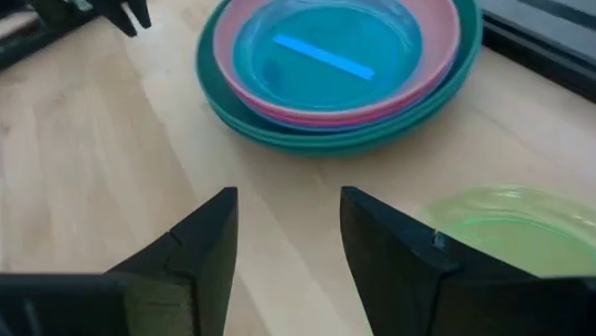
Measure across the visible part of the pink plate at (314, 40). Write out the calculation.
Physical size ≈ 19.1 cm
Edge pixels: (213, 40), (457, 40)
Apparent size = 457 − 213 = 244 px
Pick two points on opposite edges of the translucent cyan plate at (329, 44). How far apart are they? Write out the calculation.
Physical size ≈ 15.4 cm
Edge pixels: (235, 47), (421, 47)
Apparent size = 421 − 235 = 186 px
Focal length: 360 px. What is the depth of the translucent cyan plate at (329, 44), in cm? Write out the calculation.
Distance from the camera = focal length × physical size / apparent size = 360 × 15.4 / 186 = 29.8 cm
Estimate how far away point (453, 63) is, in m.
0.270
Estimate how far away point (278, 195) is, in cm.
30.0
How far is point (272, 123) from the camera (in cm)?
28.9
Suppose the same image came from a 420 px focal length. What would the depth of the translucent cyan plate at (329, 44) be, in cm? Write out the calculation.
Distance from the camera = focal length × physical size / apparent size = 420 × 15.4 / 186 = 34.8 cm
